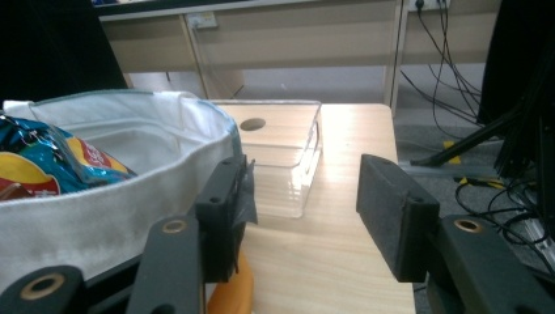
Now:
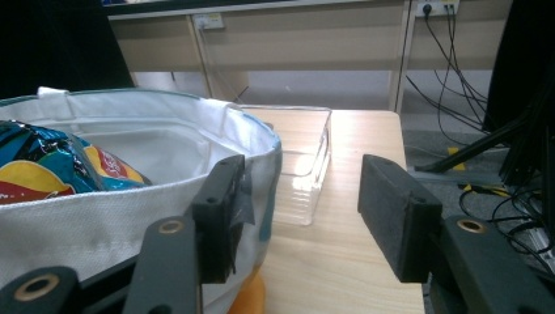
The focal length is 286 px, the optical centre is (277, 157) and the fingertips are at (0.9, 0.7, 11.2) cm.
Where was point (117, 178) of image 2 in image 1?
[99, 168]
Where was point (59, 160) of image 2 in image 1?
[40, 151]
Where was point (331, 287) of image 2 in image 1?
[322, 277]
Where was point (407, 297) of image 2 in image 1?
[397, 285]
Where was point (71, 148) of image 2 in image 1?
[51, 137]
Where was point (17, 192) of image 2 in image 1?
[2, 185]
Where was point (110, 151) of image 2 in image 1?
[93, 145]
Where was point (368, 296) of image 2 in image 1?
[358, 285]
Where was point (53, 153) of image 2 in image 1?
[33, 144]
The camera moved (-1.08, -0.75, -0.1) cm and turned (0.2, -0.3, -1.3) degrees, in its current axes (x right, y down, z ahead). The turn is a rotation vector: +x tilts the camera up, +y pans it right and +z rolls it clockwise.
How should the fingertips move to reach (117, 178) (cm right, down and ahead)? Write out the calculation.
In image 1: (99, 168)
Lens distortion: small
Corrected for the turn = (99, 168) rotated by (-0.2, 0.3, 1.3) degrees = (101, 165)
Parallax in x = 101 - 117 = -16 px
Pixels from centre = 101 - 277 = -176 px
Depth = (focal length * move right - pixels from centre * move ahead) / parallax = (286 * (-1.08) - (-176) * (-0.1)) / (-16) = (-308.88 - 17.6) / (-16) = -326.48 / (-16) = 20.4 cm
Right of the camera = (x - centre x) * depth / focal length = (117 - 277) * 20.4 / 286 = -11.4 cm
Down from the camera = (y - centre y) * depth / focal length = (178 - 157) * 20.4 / 286 = 1.5 cm
Offset = (right, down, depth) - fingertips = (-11.4, 1.5, 20.4) - (0.9, 0.7, 11.2) = (-12.3, 0.8, 9.2) cm
If I closed now, would that point be between the fingertips? no
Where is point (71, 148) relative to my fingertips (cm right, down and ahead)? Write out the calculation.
In image 1: (51, 137)
Lens distortion: small
Corrected for the turn = (51, 137) rotated by (-0.2, 0.3, 1.3) degrees = (54, 133)
Parallax in x = 54 - 71 = -17 px
Pixels from centre = 54 - 277 = -223 px
Depth = (focal length * move right - pixels from centre * move ahead) / parallax = (286 * (-1.08) - (-223) * (-0.1)) / (-17) = (-308.88 - 22.3) / (-17) = -331.18 / (-17) = 19.5 cm
Right of the camera: about -14.2 cm
Down from the camera: about -0.6 cm
Offset = (right, down, depth) - fingertips = (-14.2, -0.6, 19.5) - (0.9, 0.7, 11.2) = (-15.1, -1.3, 8.3) cm
If I closed now, would that point be between the fingertips? no
